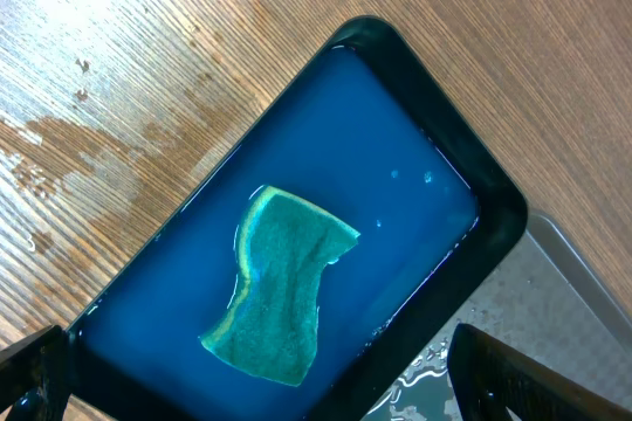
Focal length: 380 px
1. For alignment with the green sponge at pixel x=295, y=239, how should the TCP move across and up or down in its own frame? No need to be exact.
2 cm right, then 4 cm down.
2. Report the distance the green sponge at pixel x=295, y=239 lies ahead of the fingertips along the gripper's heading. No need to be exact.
Approx. 13 cm.
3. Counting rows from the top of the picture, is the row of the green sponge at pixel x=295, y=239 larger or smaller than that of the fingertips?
Smaller.
